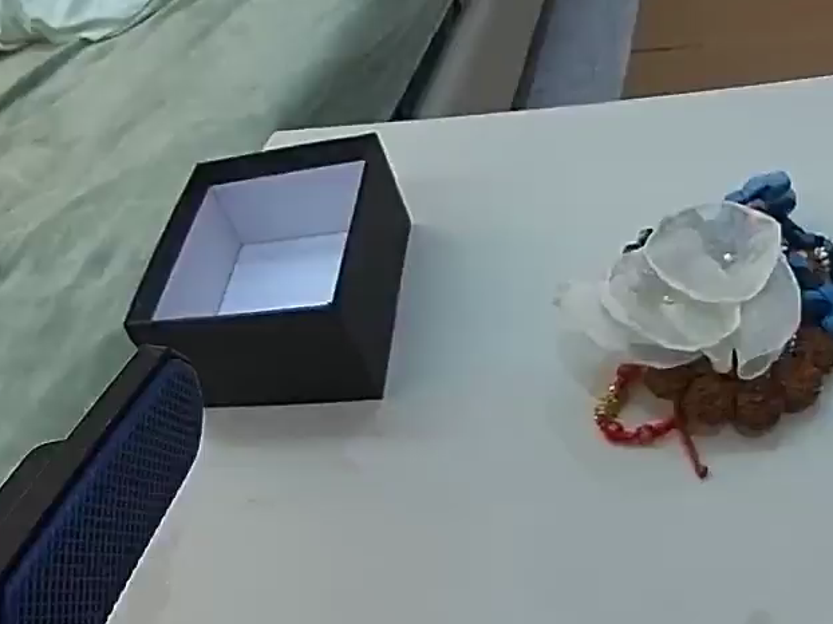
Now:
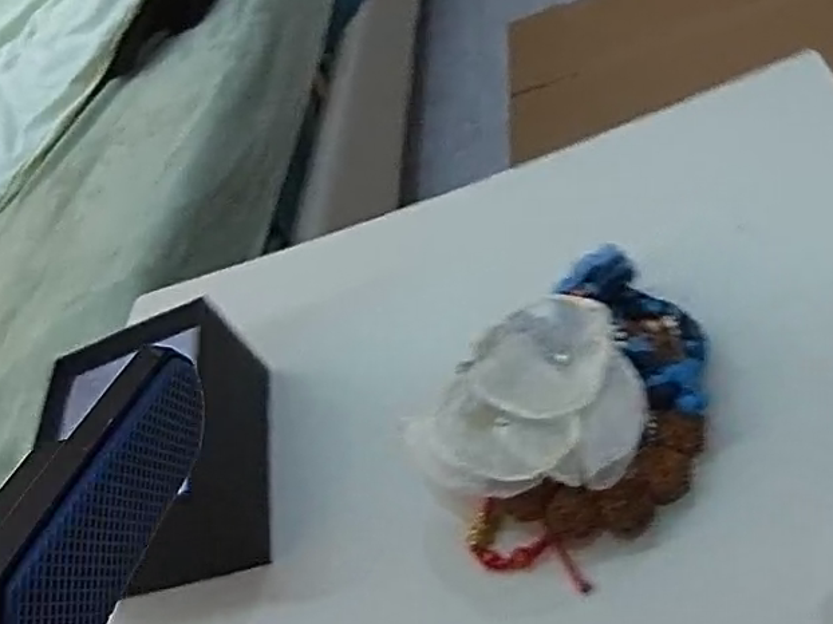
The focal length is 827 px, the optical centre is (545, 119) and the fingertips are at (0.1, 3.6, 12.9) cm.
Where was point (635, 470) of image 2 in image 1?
[775, 372]
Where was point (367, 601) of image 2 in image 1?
[479, 451]
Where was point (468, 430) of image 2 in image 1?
[637, 299]
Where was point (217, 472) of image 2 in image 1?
[354, 303]
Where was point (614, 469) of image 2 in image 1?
[763, 362]
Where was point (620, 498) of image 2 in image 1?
[758, 394]
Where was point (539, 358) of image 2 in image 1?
[705, 253]
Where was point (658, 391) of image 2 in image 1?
[810, 305]
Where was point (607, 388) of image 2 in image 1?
[769, 290]
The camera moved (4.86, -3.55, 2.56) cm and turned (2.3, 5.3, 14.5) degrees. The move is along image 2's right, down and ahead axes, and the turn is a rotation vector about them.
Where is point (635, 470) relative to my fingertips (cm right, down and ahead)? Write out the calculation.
In image 1: (775, 372)
Lens distortion: too large to triangulate
Depth by eye ≈ 25.8 cm
Right of the camera ≈ 3.0 cm
Down from the camera ≈ 11.8 cm
From the fingertips = (right, down, depth) − fingertips = (3.0, 11.8, 25.8) − (0.1, 3.6, 12.9) = (2.9, 8.2, 12.9) cm
Between the fingers? no
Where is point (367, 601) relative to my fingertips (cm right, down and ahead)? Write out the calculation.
In image 1: (479, 451)
Lens distortion: too large to triangulate
Depth by eye ≈ 26.9 cm
Right of the camera ≈ -6.7 cm
Down from the camera ≈ 18.3 cm
From the fingertips = (right, down, depth) − fingertips = (-6.7, 18.3, 26.9) − (0.1, 3.6, 12.9) = (-6.8, 14.7, 14.0) cm
Between the fingers? no
